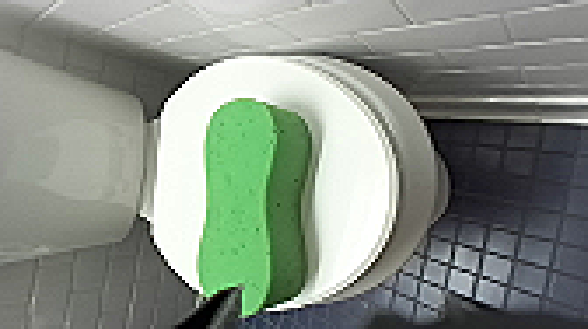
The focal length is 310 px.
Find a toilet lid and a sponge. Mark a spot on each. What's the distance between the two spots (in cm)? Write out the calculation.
Toilet lid: at (351, 201), depth ≈ 31.2 cm
Sponge: at (253, 257), depth ≈ 30.8 cm
Offset in the image plane ≈ 11.4 cm
Depth offset = 31.2 - 30.8 = 0.4 cm
Total distance = √(offset in the image plane² + depth offset²) = √(11.4² + 0.4²) = 11.4 cm
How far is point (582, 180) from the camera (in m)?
0.525
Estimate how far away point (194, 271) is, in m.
0.471
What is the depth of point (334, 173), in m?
0.327
